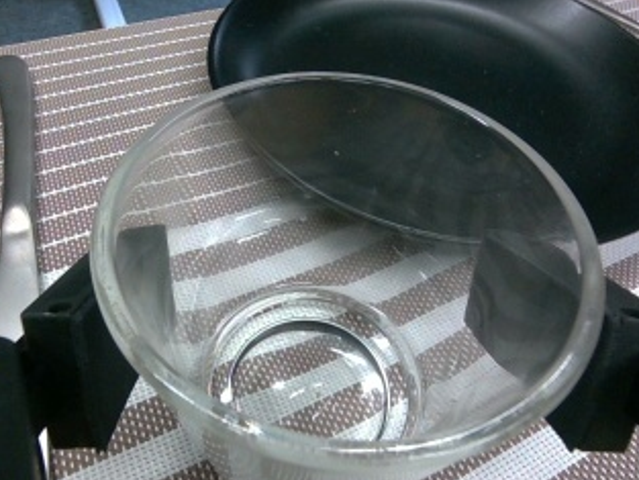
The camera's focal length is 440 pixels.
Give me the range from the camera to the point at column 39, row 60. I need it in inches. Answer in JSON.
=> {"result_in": 8}
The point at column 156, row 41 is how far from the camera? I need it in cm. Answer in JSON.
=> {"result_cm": 23}
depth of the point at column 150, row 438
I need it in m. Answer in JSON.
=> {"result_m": 0.12}
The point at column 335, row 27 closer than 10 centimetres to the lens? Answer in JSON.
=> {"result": false}
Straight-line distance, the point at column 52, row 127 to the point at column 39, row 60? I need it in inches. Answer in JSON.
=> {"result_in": 2}
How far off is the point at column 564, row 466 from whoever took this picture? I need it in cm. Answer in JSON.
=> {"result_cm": 13}
